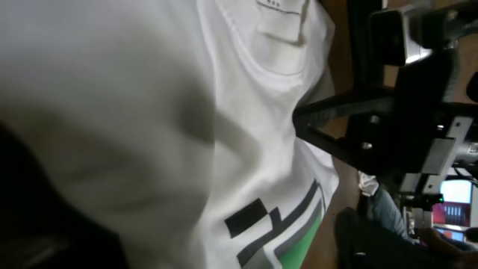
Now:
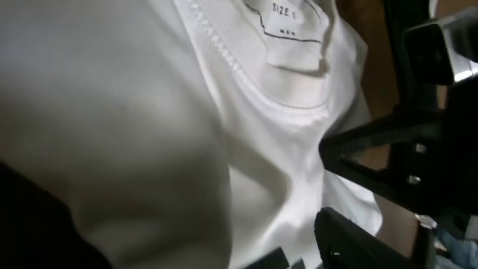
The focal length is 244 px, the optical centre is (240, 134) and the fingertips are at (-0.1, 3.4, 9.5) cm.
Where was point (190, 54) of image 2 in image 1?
[193, 9]
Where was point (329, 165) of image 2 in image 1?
[299, 132]
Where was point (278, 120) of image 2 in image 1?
[264, 84]
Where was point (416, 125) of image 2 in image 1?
[373, 99]
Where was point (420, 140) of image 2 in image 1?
[376, 113]
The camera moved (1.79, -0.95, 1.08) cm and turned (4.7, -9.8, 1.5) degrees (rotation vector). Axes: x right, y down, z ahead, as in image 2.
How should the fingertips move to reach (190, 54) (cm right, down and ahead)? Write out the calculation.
Same point in image 1: (193, 9)
Lens distortion: small
Corrected for the turn = (193, 9) rotated by (-4.7, 9.8, -1.5) degrees = (233, 36)
Disparity in x = 233 - 190 = 43 px
Pixels from centre = 233 - 240 = -7 px
Depth = (focal length * move right - pixels from centre * move ahead) / disparity = (244 * 1.79 - (-7) * 1.08) / 43 = (436.76 - (-7.56)) / 43 = 444.32 / 43 = 10.3 cm
Right of the camera = (x - centre x) * depth / focal length = (190 - 240) * 10.3 / 244 = -2.1 cm
Down from the camera = (y - centre y) * depth / focal length = (54 - 134) * 10.3 / 244 = -3.4 cm
From the fingertips = (right, down, depth) - fingertips = (-2.1, -3.4, 10.3) - (-0.1, 3.4, 9.5) = (-2.0, -6.8, 0.8) cm
Between the fingers? no
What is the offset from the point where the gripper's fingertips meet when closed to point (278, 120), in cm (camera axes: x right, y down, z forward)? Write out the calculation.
Same point in image 1: (264, 84)
Lens distortion: small
Corrected for the turn = (264, 84) rotated by (-4.7, 9.8, -1.5) degrees = (306, 102)
Disparity in x = 306 - 278 = 28 px
Pixels from centre = 306 - 240 = 66 px
Depth = (focal length * move right - pixels from centre * move ahead) / disparity = (244 * 1.79 - 66 * 1.08) / 28 = (436.76 - 71.28) / 28 = 365.48 / 28 = 13.1 cm
Right of the camera = (x - centre x) * depth / focal length = (278 - 240) * 13.1 / 244 = 2.0 cm
Down from the camera = (y - centre y) * depth / focal length = (120 - 134) * 13.1 / 244 = -0.8 cm
From the fingertips = (right, down, depth) - fingertips = (2.0, -0.8, 13.1) - (-0.1, 3.4, 9.5) = (2.1, -4.2, 3.6) cm
Between the fingers? no
